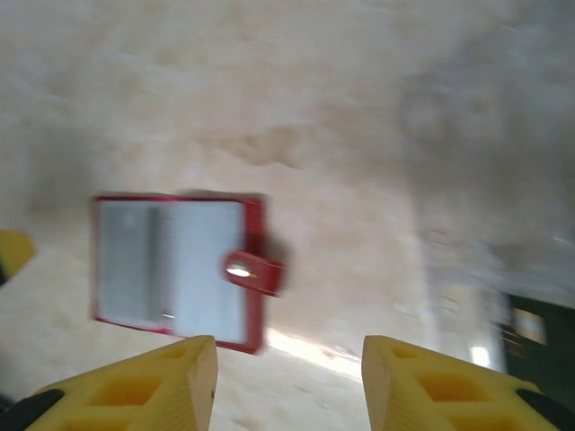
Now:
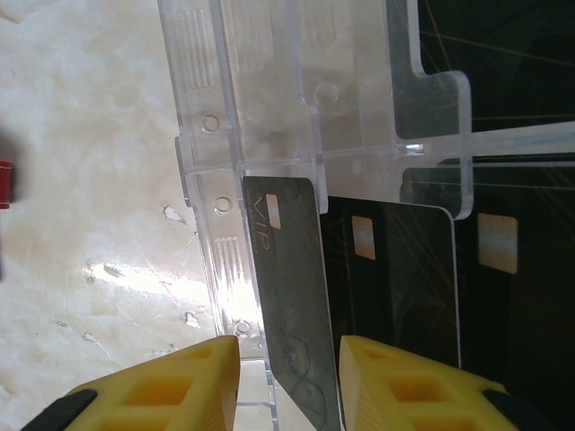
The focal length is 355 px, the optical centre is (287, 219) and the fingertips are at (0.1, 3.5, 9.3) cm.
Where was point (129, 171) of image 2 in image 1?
[370, 272]
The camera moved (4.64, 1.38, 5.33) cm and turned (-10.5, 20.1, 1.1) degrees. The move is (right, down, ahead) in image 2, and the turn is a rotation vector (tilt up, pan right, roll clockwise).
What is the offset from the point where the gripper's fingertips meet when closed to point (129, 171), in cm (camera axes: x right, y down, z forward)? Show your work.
Same point in image 1: (370, 272)
Lens distortion: small
With the camera's turn undone = (370, 272) rotated by (10.5, -20.1, -1.1) degrees = (244, 205)
Disparity in x = 244 - 129 = 115 px
Pixels from centre = 244 - 287 = -43 px
Depth = (focal length × move right - pixels from centre × move ahead) / disparity = (355 × 4.64 - (-43) × 5.33) / 115 = (1647.2 - (-229.19)) / 115 = 1876.39 / 115 = 16.3 cm
Right of the camera = (x - centre x) × depth / focal length = (129 - 287) × 16.3 / 355 = -7.3 cm
Down from the camera = (y - centre y) × depth / focal length = (171 - 219) × 16.3 / 355 = -2.2 cm
From the fingertips = (right, down, depth) - fingertips = (-7.3, -2.2, 16.3) - (0.1, 3.5, 9.3) = (-7.4, -5.7, 7.0) cm
Between the fingers? no
